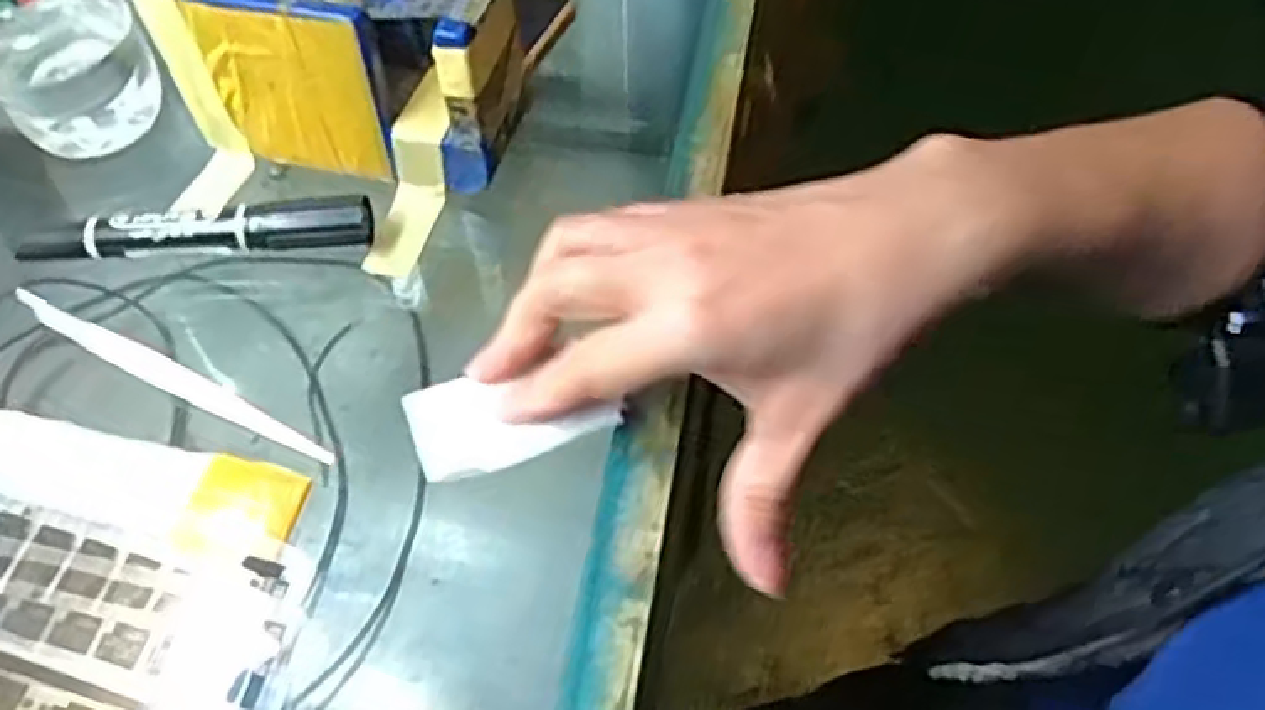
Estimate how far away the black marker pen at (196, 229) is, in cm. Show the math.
Opposite edges: (16, 247), (376, 227)
True size across the line of sight ≈ 14.1 cm
Size in the image = √((376 - 16)² + (247 - 227)²) = 361 px
Focal length ≈ 1010 px
Depth = focal length × true size / size in the image = 1010 × 14.1 / 361 = 39.4 cm
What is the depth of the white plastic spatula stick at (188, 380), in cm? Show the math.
Opposite edges: (17, 299), (337, 459)
True size across the line of sight ≈ 12.7 cm
Size in the image = √((337 - 17)² + (459 - 299)²) = 358 px
Depth = focal length × true size / size in the image = 1010 × 12.7 / 358 = 35.8 cm
